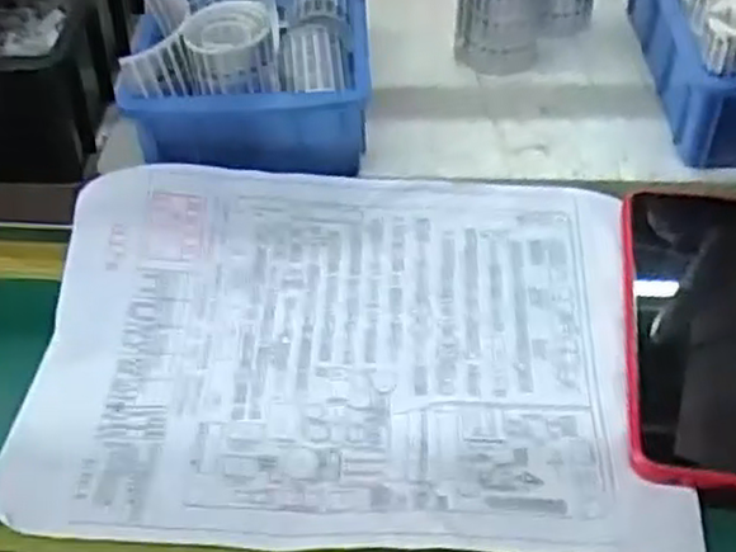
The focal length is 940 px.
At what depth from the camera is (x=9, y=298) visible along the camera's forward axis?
52.7 centimetres

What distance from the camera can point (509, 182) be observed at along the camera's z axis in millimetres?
513

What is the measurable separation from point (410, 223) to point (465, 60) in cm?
16.2

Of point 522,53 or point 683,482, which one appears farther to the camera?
point 522,53

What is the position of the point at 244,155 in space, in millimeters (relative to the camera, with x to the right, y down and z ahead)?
(-67, -65, 505)

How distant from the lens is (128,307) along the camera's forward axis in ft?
1.536

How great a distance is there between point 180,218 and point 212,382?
9.6 centimetres

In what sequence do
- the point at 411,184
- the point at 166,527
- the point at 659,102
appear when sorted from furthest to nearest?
the point at 659,102
the point at 411,184
the point at 166,527

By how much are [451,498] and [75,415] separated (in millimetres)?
177

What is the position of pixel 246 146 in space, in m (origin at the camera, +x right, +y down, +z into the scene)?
(-0.065, -0.070, 0.502)

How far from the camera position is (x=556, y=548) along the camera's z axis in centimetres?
37.5

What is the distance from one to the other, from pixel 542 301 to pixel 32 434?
0.251 metres

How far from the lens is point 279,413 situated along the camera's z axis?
428mm

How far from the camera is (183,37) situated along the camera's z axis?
18.67 inches

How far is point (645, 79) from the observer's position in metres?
0.575

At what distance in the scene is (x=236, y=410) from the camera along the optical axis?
16.90 inches

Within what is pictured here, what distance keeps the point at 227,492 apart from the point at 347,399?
70 mm

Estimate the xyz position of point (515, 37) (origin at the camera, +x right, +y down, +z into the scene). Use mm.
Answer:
(91, -148, 586)

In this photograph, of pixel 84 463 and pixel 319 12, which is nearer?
pixel 84 463

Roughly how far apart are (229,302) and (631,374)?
0.195 m

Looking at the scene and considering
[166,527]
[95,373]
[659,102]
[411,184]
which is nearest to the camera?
[166,527]

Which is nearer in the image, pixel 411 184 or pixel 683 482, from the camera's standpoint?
pixel 683 482

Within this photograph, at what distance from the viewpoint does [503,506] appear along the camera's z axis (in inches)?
15.28
